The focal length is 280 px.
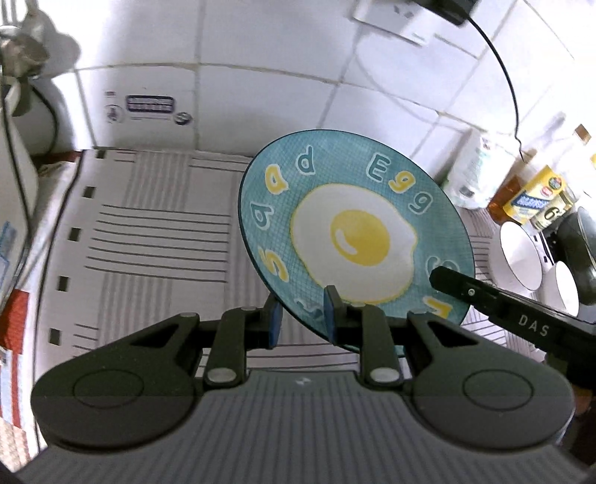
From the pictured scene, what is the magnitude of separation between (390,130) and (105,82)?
363 mm

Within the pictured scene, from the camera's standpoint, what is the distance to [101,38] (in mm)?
171

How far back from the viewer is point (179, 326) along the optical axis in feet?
0.269

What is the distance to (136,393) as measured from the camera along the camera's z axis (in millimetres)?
50

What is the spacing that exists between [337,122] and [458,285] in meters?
0.244

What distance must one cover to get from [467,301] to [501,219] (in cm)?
39.2

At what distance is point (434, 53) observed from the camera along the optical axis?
0.231 m

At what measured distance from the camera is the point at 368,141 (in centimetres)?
23.6

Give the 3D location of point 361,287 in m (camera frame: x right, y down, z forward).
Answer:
(0.041, 0.035, 0.185)

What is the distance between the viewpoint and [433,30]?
0.204 meters

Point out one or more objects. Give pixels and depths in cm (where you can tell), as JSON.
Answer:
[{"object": "dark pot", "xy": [581, 253]}, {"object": "striped mat", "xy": [157, 231], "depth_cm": 27.1}]

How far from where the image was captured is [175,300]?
0.802 ft

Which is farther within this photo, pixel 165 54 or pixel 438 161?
pixel 438 161

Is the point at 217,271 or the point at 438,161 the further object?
the point at 438,161

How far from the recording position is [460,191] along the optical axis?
0.387 meters

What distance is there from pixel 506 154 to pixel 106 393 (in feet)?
1.624

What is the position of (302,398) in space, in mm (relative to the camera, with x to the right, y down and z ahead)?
(0, 36, 55)
